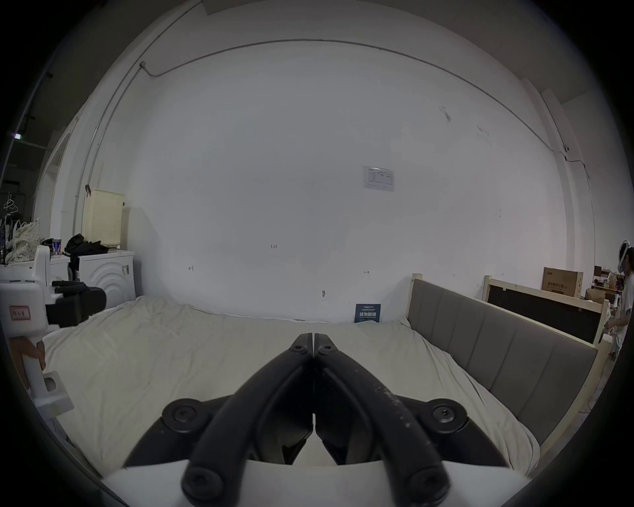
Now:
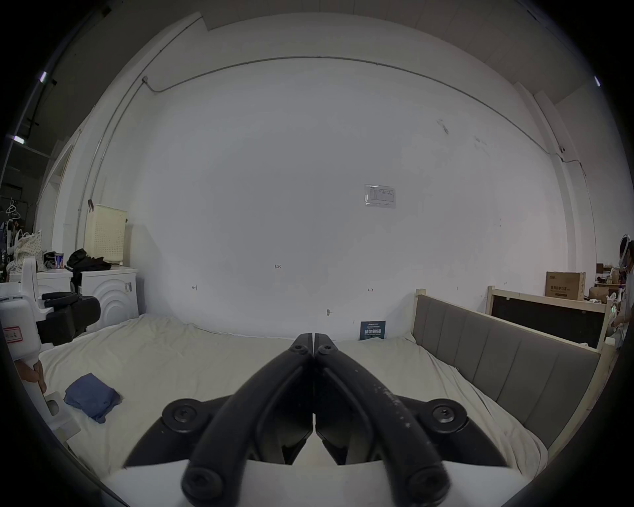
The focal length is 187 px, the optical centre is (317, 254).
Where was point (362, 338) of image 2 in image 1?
[356, 320]
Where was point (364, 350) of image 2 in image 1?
[360, 333]
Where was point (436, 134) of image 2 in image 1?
[438, 120]
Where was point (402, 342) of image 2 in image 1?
[397, 326]
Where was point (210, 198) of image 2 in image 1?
[208, 179]
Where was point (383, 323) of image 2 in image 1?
[379, 306]
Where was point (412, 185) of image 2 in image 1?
[412, 169]
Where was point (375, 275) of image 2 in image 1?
[371, 257]
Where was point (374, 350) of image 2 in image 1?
[369, 334]
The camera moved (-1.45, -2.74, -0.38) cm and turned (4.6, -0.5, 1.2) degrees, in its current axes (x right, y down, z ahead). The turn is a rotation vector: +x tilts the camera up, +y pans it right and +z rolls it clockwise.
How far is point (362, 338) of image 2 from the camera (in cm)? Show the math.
Match in image 1: (356, 320)
Lens distortion: too large to triangulate
Depth ≈ 118.6 cm
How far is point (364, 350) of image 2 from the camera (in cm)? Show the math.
Match in image 1: (360, 333)
Lens distortion: too large to triangulate
Depth ≈ 97.7 cm
